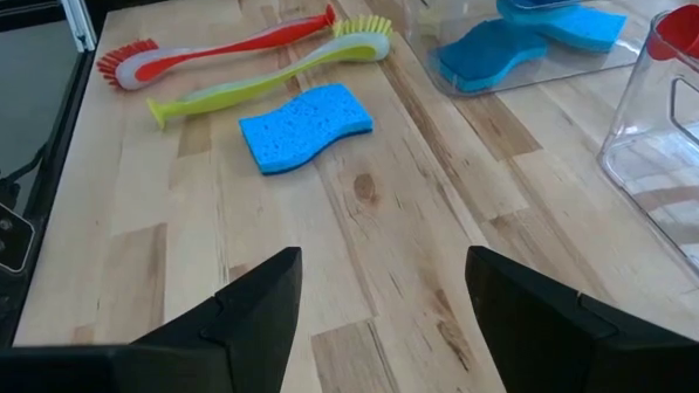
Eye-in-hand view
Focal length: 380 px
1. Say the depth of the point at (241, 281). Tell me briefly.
81mm.
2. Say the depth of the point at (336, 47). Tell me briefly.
401mm.
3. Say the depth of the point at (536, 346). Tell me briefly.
72mm.
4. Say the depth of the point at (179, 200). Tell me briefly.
307mm.
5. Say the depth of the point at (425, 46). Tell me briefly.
422mm.
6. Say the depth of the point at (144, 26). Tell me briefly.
508mm.
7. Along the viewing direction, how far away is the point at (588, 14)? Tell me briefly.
Maybe 402mm.
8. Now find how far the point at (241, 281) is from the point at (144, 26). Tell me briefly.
Looks like 554mm.
